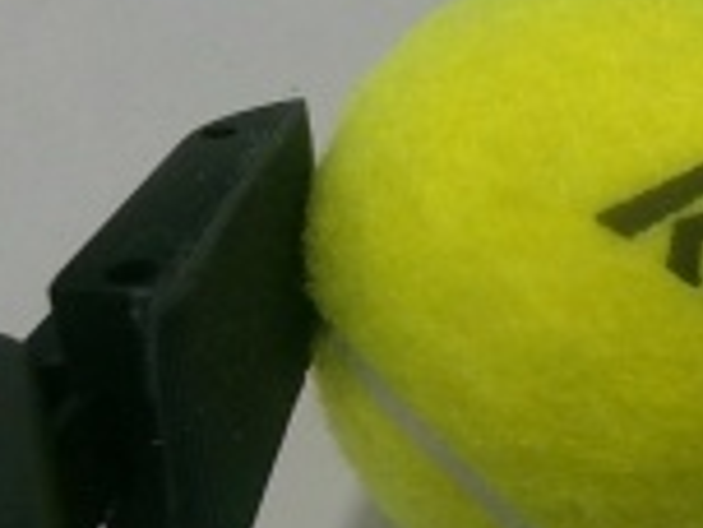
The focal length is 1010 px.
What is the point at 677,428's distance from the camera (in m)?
0.064

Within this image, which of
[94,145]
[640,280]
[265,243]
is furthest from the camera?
[94,145]

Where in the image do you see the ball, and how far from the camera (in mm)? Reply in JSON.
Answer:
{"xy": [649, 298], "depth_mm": 63}

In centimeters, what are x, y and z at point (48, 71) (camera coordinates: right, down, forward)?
(-4.7, -3.1, 17.5)

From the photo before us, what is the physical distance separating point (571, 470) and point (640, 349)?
0.010m

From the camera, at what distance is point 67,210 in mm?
164

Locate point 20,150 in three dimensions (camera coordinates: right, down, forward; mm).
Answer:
(-49, -17, 169)

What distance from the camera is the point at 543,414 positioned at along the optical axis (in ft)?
0.220

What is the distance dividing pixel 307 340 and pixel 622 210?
1.70 inches

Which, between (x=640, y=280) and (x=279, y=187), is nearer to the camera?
(x=640, y=280)

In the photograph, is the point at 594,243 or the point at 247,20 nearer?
the point at 594,243

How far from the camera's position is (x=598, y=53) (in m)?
0.069

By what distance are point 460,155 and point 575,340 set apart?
0.61 inches

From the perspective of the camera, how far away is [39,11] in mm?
180

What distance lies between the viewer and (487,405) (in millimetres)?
69

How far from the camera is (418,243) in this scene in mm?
72

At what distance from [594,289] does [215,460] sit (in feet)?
0.111

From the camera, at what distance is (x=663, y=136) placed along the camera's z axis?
0.065 m
